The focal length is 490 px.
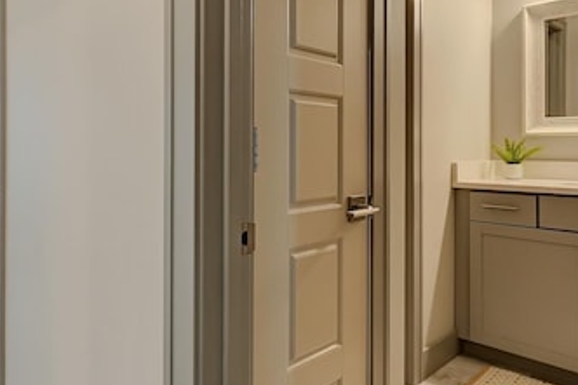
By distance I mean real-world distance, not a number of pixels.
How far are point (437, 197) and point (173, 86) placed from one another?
2.07 meters

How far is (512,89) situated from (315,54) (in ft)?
7.31

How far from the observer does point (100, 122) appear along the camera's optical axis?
3.48 ft

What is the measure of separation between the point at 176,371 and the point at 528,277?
7.18 feet

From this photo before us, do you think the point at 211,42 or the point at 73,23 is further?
the point at 73,23

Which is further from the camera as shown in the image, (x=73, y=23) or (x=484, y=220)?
(x=484, y=220)

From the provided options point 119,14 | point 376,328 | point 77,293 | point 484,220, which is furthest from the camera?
point 484,220

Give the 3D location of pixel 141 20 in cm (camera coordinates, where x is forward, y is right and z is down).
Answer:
(92, -29, -34)

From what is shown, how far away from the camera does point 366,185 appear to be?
1.42m

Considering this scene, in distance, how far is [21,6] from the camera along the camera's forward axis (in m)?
1.39

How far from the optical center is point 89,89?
3.58 feet

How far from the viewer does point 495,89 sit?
3099 millimetres

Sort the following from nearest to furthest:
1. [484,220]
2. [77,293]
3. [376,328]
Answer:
[77,293] → [376,328] → [484,220]

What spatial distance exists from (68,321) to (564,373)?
2357mm

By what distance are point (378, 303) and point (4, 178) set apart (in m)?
1.27

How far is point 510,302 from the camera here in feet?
8.71

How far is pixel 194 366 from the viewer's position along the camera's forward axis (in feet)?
2.75

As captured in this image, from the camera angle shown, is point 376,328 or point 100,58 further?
point 376,328

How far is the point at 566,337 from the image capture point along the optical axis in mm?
2505

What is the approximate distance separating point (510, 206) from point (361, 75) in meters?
1.58

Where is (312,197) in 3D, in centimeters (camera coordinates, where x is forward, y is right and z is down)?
(121, 5, 1)

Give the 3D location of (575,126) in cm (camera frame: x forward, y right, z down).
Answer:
(290, 153, -37)

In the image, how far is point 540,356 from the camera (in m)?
2.58
